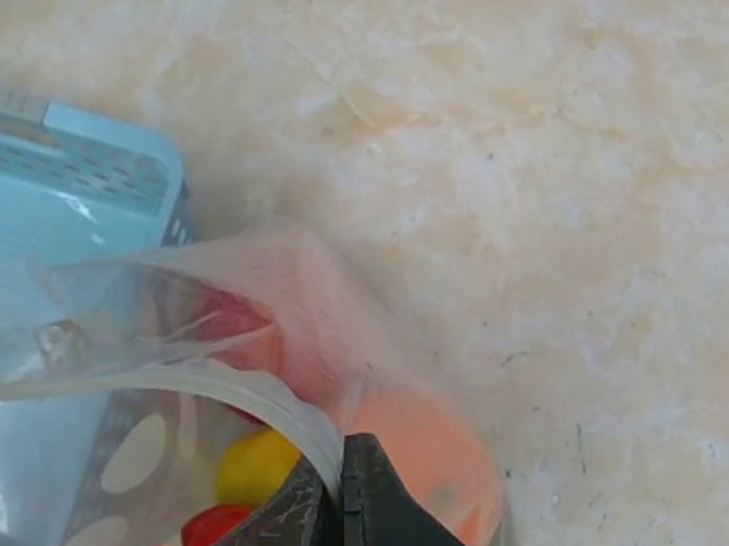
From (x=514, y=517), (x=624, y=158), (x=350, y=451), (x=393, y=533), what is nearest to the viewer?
(x=393, y=533)

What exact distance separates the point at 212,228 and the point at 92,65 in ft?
0.377

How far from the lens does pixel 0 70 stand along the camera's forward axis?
16.56 inches

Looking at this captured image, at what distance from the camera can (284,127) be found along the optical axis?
41.4cm

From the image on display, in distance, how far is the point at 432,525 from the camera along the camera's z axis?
0.093 metres

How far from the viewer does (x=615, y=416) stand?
37.6cm

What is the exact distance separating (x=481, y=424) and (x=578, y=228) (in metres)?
0.115

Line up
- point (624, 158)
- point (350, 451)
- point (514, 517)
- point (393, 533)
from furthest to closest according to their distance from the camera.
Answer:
point (624, 158) → point (514, 517) → point (350, 451) → point (393, 533)

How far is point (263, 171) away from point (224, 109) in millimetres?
41

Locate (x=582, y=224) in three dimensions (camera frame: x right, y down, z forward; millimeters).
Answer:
(114, -25, 402)

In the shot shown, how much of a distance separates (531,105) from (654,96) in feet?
0.221

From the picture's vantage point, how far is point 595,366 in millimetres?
382

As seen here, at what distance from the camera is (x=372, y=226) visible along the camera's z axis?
0.400m

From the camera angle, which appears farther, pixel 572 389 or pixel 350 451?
pixel 572 389

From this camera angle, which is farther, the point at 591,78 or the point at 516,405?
the point at 591,78

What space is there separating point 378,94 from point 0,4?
0.214 m

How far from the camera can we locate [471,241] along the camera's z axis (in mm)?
398

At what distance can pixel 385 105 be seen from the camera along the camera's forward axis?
0.418 metres

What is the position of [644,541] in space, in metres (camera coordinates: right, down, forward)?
(0.137, 0.131, 0.360)

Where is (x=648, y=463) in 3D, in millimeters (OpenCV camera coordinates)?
(141, 95, 370)

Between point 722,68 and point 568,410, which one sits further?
point 722,68

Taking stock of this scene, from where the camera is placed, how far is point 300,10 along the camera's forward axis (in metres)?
0.431

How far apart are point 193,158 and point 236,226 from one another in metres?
0.044
